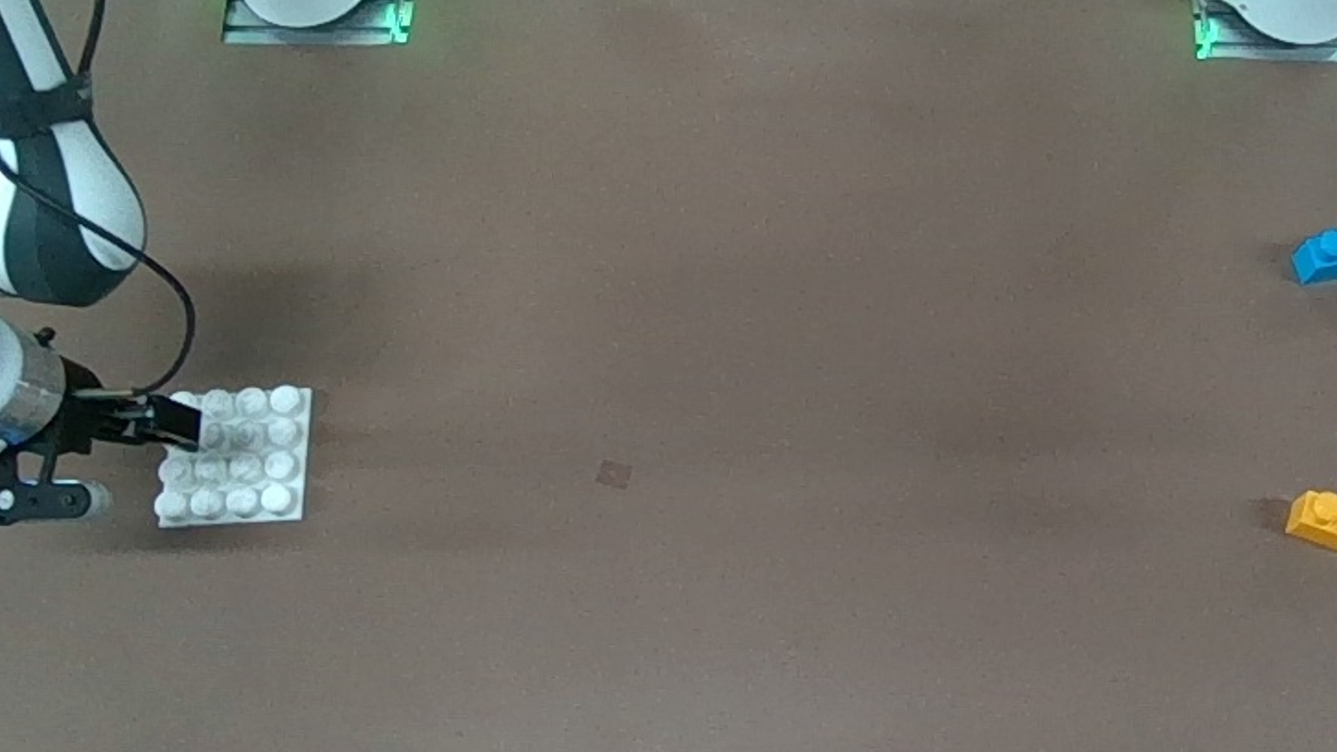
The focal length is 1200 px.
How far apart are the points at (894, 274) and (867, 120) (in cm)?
17.5
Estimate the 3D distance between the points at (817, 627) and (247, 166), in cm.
74.2
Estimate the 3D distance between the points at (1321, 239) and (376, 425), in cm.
90.6
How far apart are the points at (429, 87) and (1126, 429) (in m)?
0.787
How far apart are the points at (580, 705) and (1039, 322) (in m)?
0.558
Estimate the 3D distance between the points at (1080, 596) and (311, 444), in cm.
72.0
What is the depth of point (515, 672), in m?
1.049
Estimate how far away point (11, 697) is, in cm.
104.1
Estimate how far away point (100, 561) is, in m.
1.082
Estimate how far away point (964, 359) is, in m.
1.148
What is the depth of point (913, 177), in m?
1.210
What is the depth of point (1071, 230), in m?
1.190
